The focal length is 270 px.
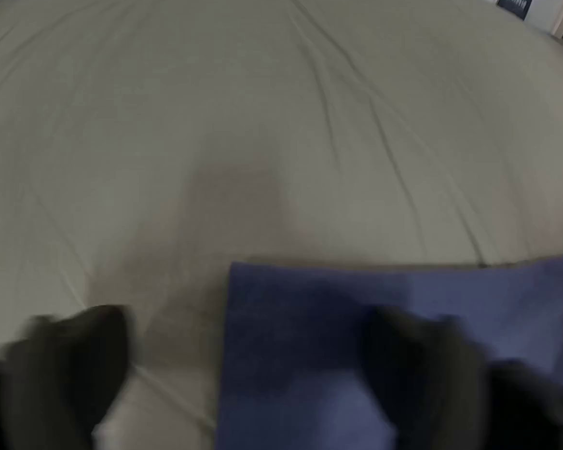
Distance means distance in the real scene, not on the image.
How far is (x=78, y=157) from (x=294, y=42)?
193 mm

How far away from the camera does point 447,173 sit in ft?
0.530

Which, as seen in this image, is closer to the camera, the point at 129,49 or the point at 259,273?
the point at 259,273

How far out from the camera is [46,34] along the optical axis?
0.188 meters

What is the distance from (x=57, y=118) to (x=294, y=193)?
0.180 meters

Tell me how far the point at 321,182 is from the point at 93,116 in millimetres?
159

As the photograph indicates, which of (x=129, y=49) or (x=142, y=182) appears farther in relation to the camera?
(x=129, y=49)

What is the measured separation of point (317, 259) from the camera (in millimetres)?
132

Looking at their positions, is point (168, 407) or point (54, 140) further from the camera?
point (54, 140)

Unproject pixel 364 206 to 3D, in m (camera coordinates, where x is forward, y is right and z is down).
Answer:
(0.145, 0.045, -0.009)

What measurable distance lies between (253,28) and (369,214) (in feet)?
0.636

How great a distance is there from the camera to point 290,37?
202 millimetres

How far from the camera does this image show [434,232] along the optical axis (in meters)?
0.144

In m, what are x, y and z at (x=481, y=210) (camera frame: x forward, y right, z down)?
(0.154, 0.135, -0.005)

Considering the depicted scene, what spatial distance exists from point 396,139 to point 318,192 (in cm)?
7.2

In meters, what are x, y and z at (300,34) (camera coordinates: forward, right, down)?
(0.206, 0.022, -0.168)

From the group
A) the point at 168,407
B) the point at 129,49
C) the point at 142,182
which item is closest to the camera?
the point at 168,407

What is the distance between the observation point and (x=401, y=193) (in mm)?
151

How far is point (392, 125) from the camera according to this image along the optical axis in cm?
17.1

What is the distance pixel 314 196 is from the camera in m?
0.144

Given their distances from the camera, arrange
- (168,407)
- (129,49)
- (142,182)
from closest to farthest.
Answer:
(168,407)
(142,182)
(129,49)

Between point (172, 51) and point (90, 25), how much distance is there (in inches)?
5.72

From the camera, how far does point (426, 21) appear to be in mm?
268
